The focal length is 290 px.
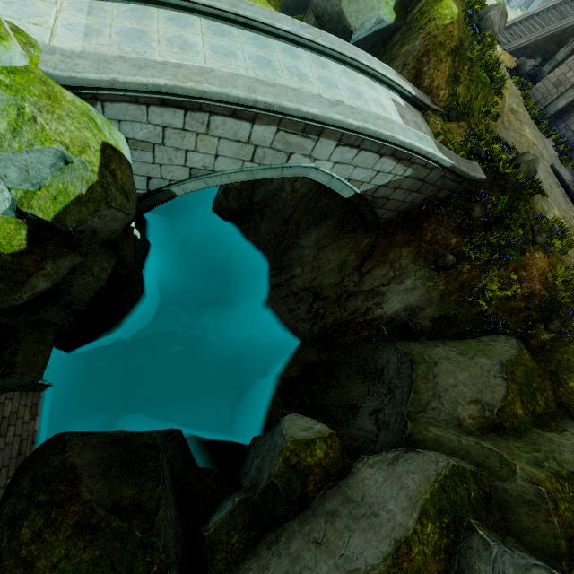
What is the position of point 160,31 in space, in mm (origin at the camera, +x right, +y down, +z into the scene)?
(-2705, -5477, 6160)

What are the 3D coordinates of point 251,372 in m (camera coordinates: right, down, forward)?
(-1.68, 4.07, 13.65)

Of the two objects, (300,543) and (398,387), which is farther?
(398,387)

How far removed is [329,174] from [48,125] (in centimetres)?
600

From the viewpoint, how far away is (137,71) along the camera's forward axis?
16.4ft

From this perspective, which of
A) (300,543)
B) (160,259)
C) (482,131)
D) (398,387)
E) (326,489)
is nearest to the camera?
(300,543)

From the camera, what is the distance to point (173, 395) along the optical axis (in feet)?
40.2

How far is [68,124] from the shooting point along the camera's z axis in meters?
4.71

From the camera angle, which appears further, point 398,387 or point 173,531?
point 398,387

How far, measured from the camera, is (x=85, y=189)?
4.96 meters

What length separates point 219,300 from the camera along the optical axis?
14.9 m

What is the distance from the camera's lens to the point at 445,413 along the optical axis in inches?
296

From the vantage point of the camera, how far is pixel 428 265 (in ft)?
32.9

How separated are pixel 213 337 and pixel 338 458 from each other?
26.9ft

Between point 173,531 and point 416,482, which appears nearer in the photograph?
point 416,482

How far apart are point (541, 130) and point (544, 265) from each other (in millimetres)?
9468

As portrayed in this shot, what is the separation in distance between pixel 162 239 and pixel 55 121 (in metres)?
9.35

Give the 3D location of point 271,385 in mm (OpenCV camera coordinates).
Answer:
(-653, 4088, 11945)

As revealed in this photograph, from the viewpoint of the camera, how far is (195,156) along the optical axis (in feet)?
21.9

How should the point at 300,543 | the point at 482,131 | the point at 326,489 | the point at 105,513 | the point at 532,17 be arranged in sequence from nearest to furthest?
the point at 105,513
the point at 300,543
the point at 326,489
the point at 482,131
the point at 532,17

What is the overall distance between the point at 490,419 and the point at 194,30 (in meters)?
11.4

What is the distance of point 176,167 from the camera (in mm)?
6859

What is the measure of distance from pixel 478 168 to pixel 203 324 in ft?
41.1
